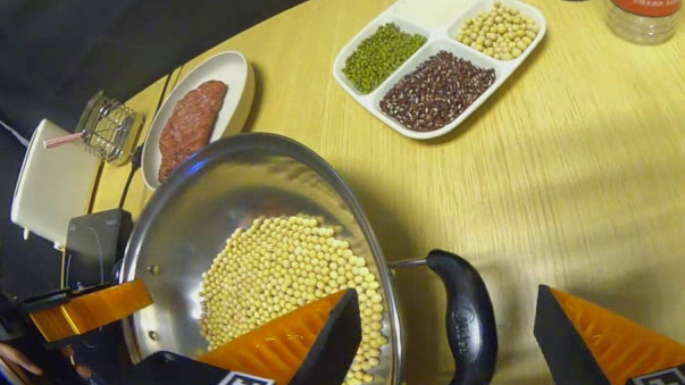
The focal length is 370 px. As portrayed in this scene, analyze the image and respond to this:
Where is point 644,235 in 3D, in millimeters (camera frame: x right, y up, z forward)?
(155, -33, 143)

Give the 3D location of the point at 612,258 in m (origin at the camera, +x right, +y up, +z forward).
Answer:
(0.137, -0.046, 0.151)

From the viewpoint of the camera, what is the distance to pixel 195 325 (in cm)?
30.7

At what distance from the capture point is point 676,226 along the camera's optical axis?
13.3cm

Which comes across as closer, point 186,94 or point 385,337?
point 385,337

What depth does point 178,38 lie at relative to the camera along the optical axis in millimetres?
542

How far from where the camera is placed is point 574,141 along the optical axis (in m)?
0.187

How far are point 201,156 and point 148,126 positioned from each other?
1.223ft

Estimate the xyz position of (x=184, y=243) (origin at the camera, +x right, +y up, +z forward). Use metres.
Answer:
(-0.148, -0.056, 0.313)

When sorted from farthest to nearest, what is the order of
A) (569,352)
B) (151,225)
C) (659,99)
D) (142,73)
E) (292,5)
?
(142,73) > (292,5) > (151,225) > (659,99) > (569,352)

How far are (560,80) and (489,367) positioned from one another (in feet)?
0.694

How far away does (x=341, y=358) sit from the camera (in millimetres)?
122

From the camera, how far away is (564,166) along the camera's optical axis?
186 millimetres

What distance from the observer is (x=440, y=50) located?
26.5 cm

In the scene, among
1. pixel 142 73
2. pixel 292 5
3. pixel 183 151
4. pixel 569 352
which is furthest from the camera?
pixel 142 73

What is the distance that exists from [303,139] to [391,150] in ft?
0.316

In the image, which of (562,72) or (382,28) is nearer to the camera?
(562,72)

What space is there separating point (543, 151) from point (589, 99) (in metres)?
0.054

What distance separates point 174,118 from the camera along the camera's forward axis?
42.6 cm

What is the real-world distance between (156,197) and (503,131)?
287mm

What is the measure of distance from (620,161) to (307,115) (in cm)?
26.9

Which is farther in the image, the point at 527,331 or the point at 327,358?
the point at 527,331

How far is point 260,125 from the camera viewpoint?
0.377 metres
